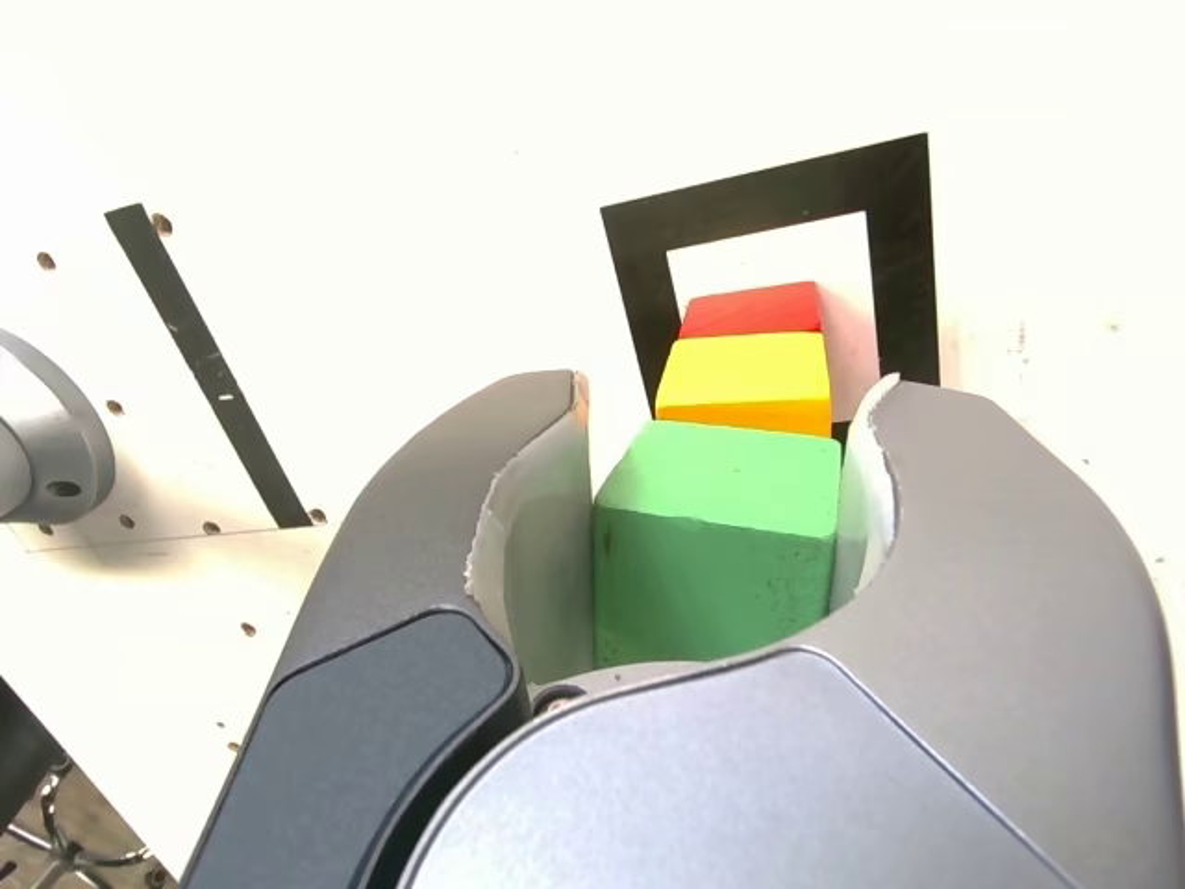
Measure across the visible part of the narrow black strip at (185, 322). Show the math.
Physical size ≈ 14.8 cm
Edges: (122, 209), (298, 524)
Size in the image = √((298 - 122)² + (524 - 209)²) = 361 px
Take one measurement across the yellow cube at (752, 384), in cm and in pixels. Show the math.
Physical size ≈ 4.0 cm
Edges: (660, 384), (828, 384)
Size in the image = 828 - 660 = 168 px
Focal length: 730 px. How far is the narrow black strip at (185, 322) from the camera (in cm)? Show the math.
Depth = focal length × physical size / size in the image = 730 × 14.8 / 361 = 29.9 cm
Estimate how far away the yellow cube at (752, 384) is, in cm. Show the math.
Depth = focal length × physical size / size in the image = 730 × 4.0 / 168 = 17.4 cm
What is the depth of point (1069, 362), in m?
0.223
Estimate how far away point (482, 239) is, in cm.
24.7
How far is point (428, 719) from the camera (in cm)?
6.4
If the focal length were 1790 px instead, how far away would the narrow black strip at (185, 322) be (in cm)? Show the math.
Depth = focal length × physical size / size in the image = 1790 × 14.8 / 361 = 73.4 cm
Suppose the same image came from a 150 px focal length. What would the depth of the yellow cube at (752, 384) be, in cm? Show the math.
Depth = focal length × physical size / size in the image = 150 × 4.0 / 168 = 3.6 cm
